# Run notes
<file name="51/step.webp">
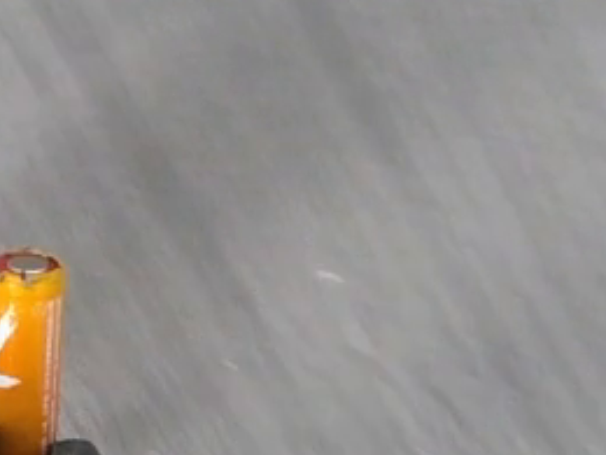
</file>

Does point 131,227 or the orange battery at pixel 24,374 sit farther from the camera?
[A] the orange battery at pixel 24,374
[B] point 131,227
[B] point 131,227
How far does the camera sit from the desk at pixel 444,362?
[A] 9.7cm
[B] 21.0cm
[B] 21.0cm
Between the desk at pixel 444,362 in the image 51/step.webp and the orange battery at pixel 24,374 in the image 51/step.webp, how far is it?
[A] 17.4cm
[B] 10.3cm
[B] 10.3cm
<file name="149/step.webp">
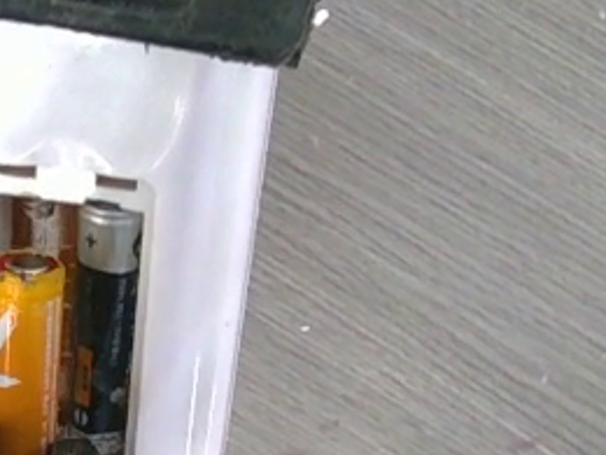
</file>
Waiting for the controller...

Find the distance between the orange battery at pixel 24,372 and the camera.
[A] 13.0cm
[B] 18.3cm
[A] 13.0cm
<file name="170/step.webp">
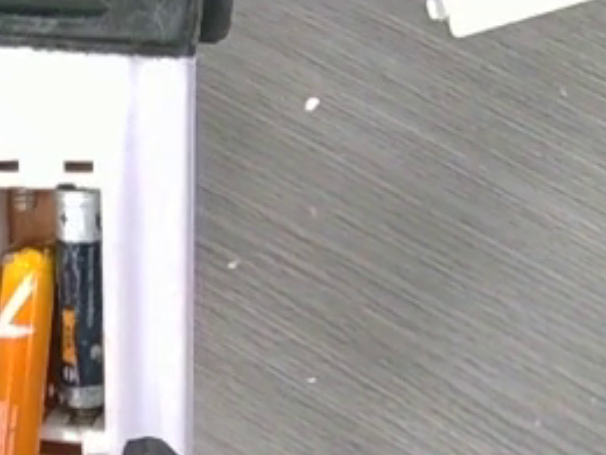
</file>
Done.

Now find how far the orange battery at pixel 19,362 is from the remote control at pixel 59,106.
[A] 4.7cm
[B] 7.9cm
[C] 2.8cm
[A] 4.7cm
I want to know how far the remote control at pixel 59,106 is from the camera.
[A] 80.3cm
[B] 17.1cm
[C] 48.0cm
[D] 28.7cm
[B] 17.1cm
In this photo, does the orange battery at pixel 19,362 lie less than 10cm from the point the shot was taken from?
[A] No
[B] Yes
[A] No
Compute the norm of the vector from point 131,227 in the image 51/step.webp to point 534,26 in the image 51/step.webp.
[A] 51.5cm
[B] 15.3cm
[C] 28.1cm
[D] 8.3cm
[D] 8.3cm
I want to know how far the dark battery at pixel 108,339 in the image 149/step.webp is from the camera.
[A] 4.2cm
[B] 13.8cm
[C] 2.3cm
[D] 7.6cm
[B] 13.8cm
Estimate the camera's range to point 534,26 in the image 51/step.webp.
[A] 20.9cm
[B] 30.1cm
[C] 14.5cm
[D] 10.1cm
[A] 20.9cm
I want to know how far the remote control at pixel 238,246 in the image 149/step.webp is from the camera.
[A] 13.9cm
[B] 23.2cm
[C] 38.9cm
[A] 13.9cm
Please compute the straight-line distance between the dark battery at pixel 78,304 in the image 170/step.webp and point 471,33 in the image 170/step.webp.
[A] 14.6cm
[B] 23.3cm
[B] 23.3cm
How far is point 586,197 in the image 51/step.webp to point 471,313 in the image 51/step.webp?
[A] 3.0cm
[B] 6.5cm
[A] 3.0cm
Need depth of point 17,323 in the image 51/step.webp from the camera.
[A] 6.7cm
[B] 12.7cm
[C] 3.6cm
[B] 12.7cm
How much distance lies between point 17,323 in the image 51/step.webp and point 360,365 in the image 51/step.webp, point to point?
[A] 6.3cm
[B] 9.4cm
[B] 9.4cm
